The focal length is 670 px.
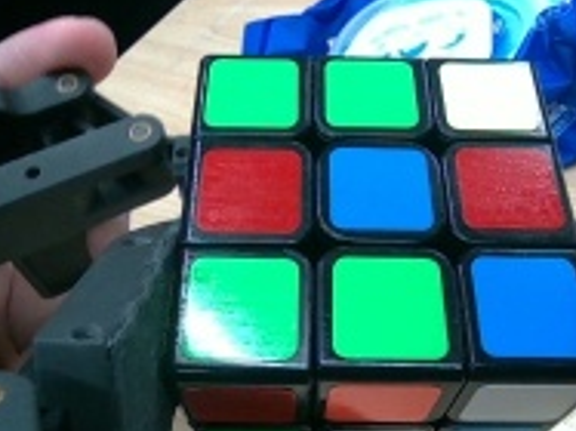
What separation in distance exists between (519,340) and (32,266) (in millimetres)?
116

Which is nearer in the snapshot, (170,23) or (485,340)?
(485,340)

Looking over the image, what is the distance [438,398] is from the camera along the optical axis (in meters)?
0.09

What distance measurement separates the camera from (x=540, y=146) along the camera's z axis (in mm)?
98

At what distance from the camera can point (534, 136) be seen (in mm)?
99

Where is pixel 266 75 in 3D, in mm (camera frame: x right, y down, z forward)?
(-3, -22, 107)

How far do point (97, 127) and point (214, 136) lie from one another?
66mm

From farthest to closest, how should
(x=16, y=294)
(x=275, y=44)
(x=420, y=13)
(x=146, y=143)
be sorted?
(x=275, y=44) → (x=420, y=13) → (x=16, y=294) → (x=146, y=143)

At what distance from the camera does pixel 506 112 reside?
4.04 inches

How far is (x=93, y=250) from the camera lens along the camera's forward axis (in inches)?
6.23

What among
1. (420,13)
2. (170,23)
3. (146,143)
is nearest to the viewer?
(146,143)

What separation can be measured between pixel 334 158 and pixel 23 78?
0.09 m

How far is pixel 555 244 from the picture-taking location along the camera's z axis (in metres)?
0.09

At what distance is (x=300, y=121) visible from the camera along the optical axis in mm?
101

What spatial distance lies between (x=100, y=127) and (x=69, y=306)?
0.295 feet

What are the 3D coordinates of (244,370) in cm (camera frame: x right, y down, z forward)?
(-0.5, 1.9, 8.1)

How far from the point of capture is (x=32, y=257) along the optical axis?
0.15 meters

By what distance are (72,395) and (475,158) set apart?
6.3 centimetres

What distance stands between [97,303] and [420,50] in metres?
0.25

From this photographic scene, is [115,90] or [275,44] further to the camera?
[115,90]

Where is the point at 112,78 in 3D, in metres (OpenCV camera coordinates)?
(-0.128, -0.100, 0.499)

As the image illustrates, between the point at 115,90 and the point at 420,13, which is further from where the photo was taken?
the point at 115,90

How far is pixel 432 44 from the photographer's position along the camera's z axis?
0.948 feet
